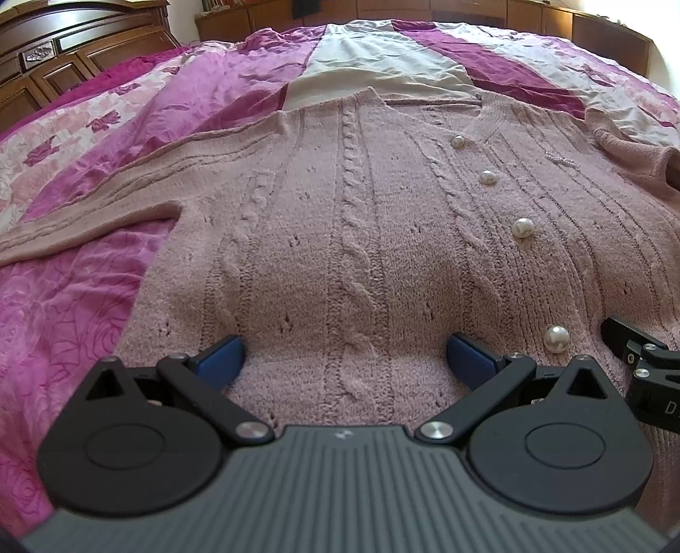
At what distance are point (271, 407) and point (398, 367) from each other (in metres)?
0.056

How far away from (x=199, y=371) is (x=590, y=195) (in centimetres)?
28.1

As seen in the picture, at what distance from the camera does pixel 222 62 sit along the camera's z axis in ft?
2.574

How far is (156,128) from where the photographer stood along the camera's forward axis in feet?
1.235

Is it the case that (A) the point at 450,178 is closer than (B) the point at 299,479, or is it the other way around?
(B) the point at 299,479

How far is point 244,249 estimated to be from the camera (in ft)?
0.595

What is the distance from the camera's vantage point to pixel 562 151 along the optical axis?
26.4 cm

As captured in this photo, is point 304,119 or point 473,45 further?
point 473,45

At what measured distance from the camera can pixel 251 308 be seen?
152 millimetres

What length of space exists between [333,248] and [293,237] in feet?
0.089

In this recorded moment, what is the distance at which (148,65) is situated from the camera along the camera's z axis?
849mm

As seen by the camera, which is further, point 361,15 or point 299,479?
point 361,15

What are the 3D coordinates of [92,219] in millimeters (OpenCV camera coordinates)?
(-255, -43, 243)

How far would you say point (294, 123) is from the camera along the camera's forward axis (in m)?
0.342

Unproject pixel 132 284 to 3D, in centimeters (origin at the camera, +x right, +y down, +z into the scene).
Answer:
(-13.6, 1.4, 17.0)

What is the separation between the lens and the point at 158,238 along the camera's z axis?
0.668 feet

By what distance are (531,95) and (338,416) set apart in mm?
490
